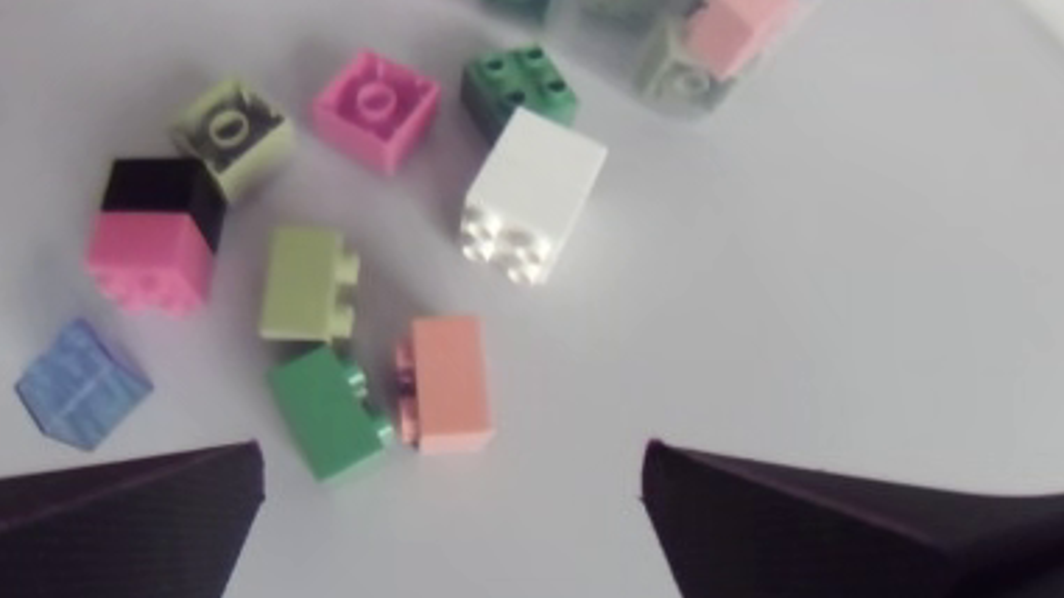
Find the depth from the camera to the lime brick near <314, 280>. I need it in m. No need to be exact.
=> 0.17 metres
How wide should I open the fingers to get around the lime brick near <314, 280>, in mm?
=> 24 millimetres
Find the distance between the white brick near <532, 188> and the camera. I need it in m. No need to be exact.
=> 0.19 metres
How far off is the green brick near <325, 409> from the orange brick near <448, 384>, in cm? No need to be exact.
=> 3 centimetres
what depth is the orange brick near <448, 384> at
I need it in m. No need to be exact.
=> 0.16 metres
